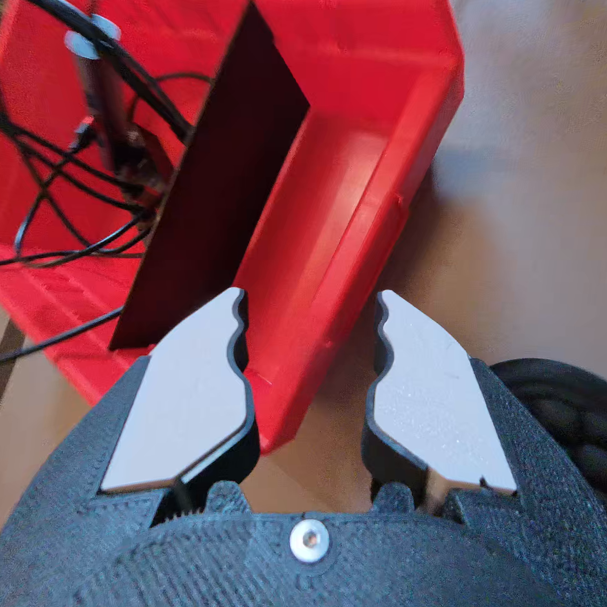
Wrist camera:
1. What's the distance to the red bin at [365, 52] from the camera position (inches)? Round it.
That's 6 in.
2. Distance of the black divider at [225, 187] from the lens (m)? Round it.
Looks like 0.20 m.
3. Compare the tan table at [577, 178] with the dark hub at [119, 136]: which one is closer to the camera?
Closer: the tan table
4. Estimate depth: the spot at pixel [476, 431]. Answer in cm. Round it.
7 cm or so.
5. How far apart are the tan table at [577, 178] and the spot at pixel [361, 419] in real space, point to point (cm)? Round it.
That's roughly 17 cm.
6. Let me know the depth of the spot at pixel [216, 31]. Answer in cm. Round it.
21 cm, roughly.
